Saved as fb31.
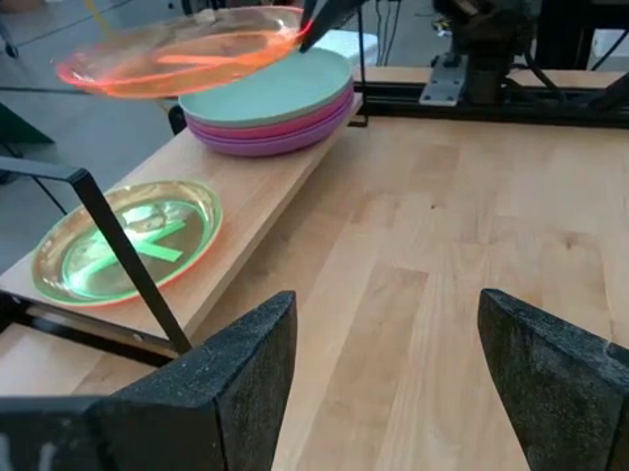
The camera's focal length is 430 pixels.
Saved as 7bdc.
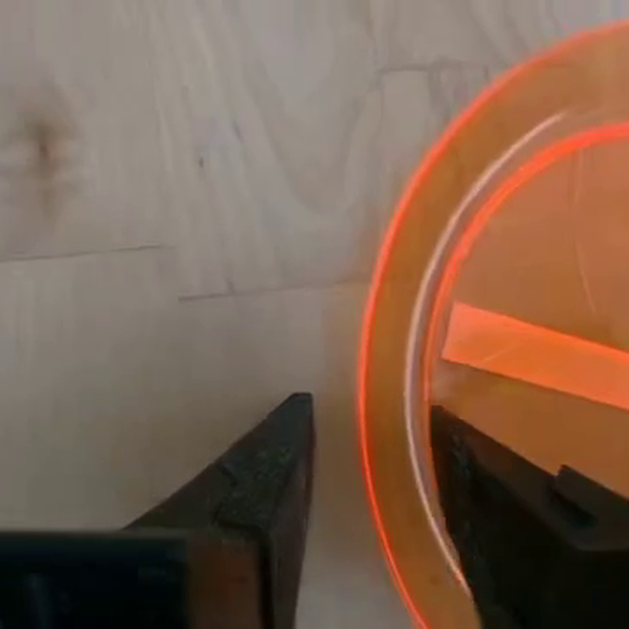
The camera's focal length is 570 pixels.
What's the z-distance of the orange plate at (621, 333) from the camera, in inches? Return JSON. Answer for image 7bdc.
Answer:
{"value_in": 4.8}
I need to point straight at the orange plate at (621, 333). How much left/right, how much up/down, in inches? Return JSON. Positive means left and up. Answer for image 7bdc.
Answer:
{"left_in": -2.3, "up_in": 0.4}
